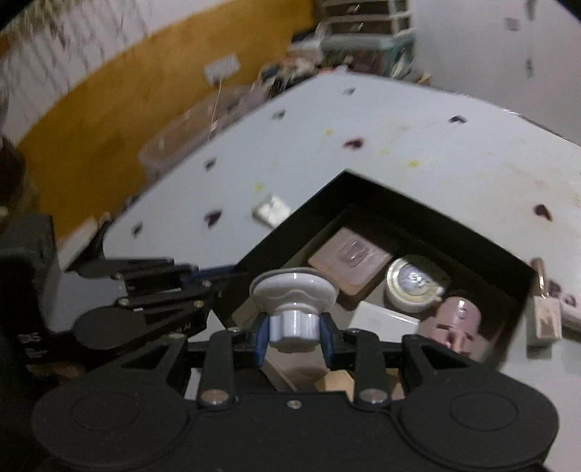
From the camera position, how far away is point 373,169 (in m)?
0.338

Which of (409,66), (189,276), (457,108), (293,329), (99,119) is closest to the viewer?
(293,329)

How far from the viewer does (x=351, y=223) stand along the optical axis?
0.271 m

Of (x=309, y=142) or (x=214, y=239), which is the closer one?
(x=214, y=239)

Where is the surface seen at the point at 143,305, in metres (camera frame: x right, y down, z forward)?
(-0.096, 0.034, 0.148)

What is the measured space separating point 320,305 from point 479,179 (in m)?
0.289

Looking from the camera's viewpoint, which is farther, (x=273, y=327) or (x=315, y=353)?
(x=315, y=353)

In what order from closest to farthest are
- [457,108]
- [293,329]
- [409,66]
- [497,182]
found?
[293,329] < [497,182] < [457,108] < [409,66]

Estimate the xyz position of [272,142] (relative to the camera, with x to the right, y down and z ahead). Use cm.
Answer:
(-4.3, -19.2, 45.0)

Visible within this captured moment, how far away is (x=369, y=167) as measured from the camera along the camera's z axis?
13.50 inches

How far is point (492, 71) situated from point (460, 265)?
1139mm

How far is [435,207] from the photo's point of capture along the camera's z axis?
27.6 cm

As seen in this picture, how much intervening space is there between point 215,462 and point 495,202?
34.5 cm

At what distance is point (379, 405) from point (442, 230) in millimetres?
183

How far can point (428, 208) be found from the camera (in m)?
0.194

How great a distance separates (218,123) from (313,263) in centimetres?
52.1

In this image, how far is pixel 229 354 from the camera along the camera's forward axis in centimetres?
7.7

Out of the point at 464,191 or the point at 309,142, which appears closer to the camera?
the point at 464,191

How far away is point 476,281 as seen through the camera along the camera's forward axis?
192 mm

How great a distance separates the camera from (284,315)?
127 millimetres

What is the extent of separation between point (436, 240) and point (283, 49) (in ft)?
4.359

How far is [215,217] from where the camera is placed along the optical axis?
1.212 ft

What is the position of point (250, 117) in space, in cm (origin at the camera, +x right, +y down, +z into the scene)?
(-10.6, -30.5, 55.4)
